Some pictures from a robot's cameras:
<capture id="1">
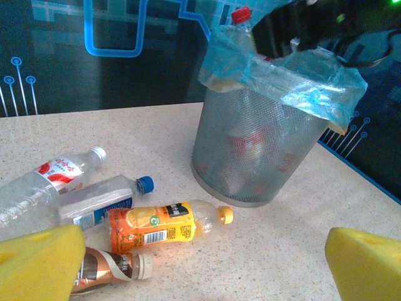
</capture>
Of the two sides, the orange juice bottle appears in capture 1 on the left.
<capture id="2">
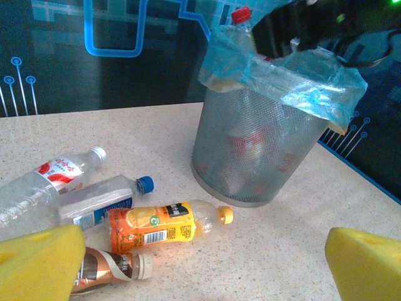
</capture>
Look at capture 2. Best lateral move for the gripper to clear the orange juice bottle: right.
